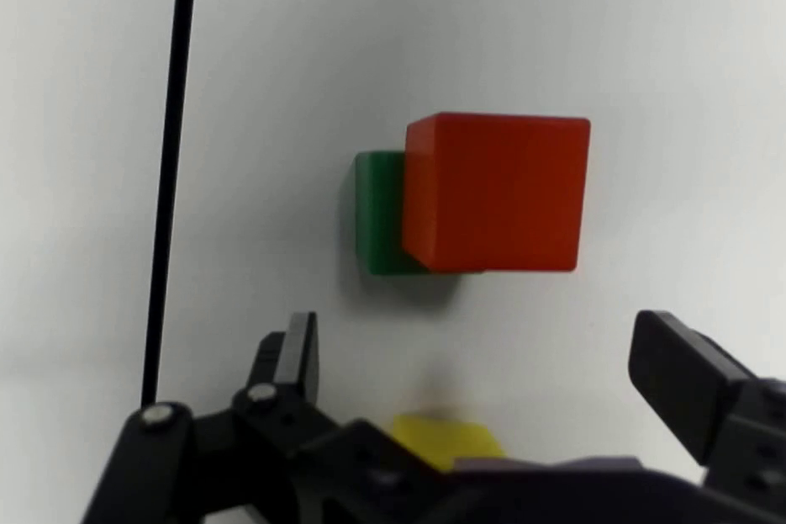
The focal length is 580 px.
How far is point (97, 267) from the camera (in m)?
0.27
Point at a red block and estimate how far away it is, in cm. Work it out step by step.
Pixel: (495, 166)
Edges: (492, 269), (498, 115)
Span in the image = √((498 − 492)² + (269 − 115)²) = 154 px
Actual span ≈ 4.7 cm
Depth = focal length × actual span / span in the image = 580 × 4.7 / 154 = 17.7 cm
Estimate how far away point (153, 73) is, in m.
0.26
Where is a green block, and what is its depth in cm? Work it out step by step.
Pixel: (379, 165)
Edges: (369, 152), (395, 274)
Span in the image = √((395 − 369)² + (274 − 152)²) = 125 px
Actual span ≈ 4.9 cm
Depth = focal length × actual span / span in the image = 580 × 4.9 / 125 = 22.7 cm
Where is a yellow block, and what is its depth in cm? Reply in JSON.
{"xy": [443, 440], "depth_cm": 27.6}
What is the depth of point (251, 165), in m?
0.27
